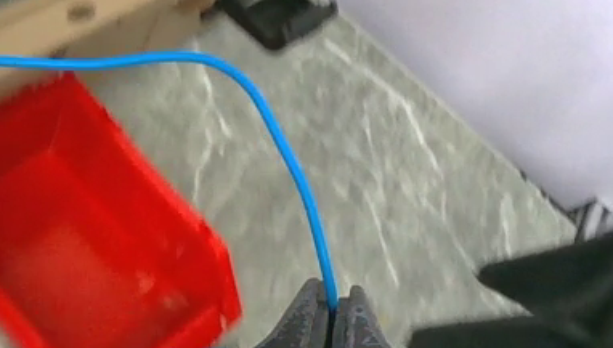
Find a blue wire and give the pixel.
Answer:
[74,63]

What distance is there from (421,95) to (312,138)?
13.5cm

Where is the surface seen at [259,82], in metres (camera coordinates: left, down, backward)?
(0.037, -0.074, -0.578)

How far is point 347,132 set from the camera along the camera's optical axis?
59.6 cm

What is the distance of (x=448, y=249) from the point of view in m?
0.59

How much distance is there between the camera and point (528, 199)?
0.66m

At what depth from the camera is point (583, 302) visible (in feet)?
0.85

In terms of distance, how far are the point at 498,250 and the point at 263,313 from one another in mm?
240

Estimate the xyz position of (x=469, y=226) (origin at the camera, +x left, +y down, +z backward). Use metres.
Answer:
(-0.148, 0.048, -0.614)

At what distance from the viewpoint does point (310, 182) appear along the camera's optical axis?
560mm

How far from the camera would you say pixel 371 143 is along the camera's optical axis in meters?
0.60

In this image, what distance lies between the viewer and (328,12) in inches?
17.08

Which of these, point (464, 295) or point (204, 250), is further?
point (464, 295)

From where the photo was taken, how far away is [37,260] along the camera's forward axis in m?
0.44

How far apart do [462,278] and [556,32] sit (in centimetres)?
22.7

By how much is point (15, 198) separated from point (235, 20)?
180 mm

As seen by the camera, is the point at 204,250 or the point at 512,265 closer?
the point at 512,265

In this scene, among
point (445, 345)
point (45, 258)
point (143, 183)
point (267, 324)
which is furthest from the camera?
point (267, 324)
